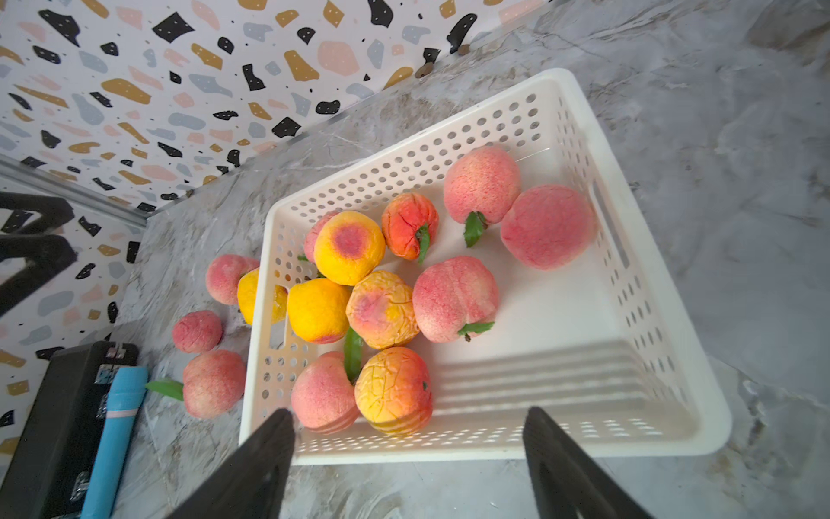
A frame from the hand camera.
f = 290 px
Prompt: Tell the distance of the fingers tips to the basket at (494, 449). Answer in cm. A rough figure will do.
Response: Roughly 11 cm.

